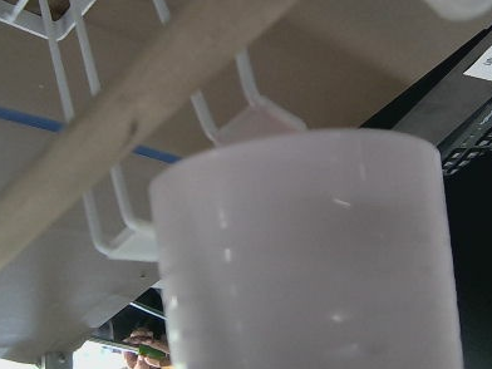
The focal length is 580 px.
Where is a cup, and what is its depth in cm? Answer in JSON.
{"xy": [308, 284], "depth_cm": 11.1}
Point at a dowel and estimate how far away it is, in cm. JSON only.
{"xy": [206, 70], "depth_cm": 10.6}
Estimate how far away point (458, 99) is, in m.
0.551
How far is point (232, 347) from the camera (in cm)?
11.4
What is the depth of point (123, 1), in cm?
30.8
